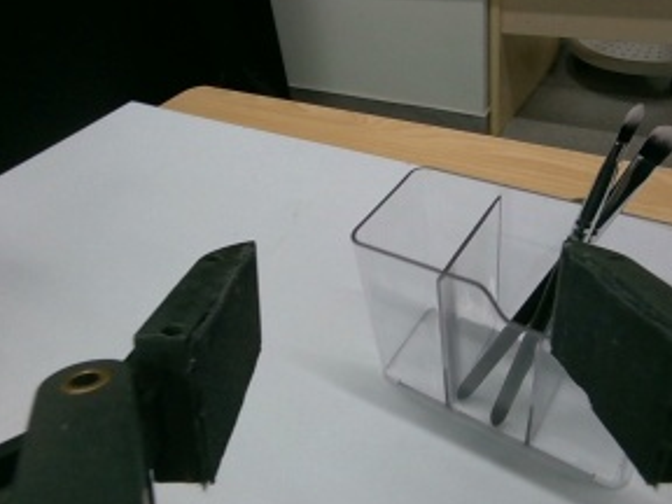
proximity winner the point at [372, 54] vs the divided box @ [477, 316]	The divided box @ [477, 316].
the point at [213, 3] depth estimate	145 centimetres.
the point at [10, 43] depth	113 centimetres.
the point at [40, 278] vs the point at [208, 495] farther	The point at [40, 278].
